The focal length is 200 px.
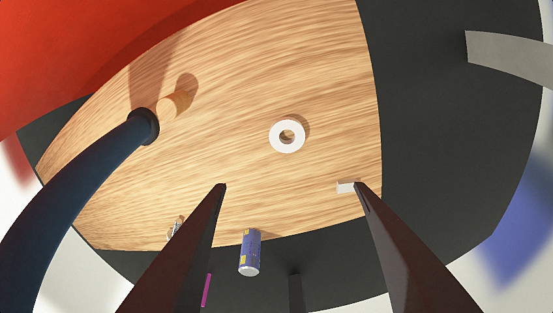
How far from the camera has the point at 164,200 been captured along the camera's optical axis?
0.494 meters

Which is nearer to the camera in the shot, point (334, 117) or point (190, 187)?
point (334, 117)

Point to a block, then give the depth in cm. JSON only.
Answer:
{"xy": [345, 186], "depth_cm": 44.6}

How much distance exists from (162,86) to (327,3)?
0.359 m

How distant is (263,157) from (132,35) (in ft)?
2.662

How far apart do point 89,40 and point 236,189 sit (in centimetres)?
73.9

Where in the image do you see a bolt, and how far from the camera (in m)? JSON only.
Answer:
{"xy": [175, 229], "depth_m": 0.507}

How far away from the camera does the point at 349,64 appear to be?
0.329m

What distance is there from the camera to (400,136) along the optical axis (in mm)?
1358

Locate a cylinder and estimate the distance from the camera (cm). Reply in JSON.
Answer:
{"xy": [173, 105], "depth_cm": 29.7}

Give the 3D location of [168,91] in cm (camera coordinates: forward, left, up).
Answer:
(35.0, 22.2, 13.4)

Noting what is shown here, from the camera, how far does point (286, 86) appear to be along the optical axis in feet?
1.157

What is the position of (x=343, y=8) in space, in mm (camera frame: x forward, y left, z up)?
(276, -124, 271)

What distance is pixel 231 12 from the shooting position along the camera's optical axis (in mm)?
282

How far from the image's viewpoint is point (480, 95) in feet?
3.674

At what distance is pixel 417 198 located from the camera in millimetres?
1698

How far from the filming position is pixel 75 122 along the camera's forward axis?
14.40 inches

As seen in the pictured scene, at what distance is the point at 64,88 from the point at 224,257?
2.261 metres

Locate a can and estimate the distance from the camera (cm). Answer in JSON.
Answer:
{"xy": [250, 253], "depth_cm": 46.0}

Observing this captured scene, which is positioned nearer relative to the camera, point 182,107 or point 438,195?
point 182,107

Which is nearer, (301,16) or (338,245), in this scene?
(301,16)
